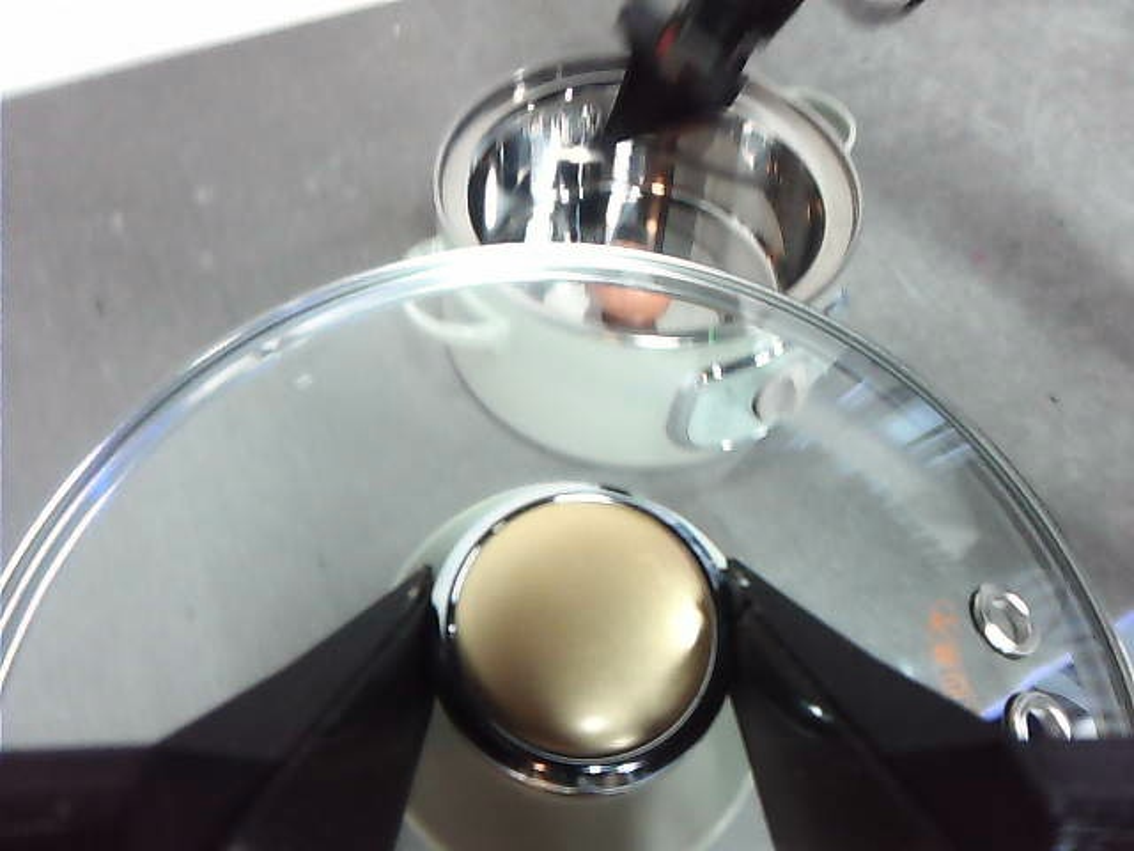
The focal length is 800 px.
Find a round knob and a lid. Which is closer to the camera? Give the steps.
Round knob: at (585, 616), depth ≈ 10.7 cm
Lid: at (273, 491), depth ≈ 48.6 cm
Depths: 10.7 < 48.6
Answer: round knob
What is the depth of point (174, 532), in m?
0.47
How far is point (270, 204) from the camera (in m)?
0.63
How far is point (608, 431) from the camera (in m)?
0.46
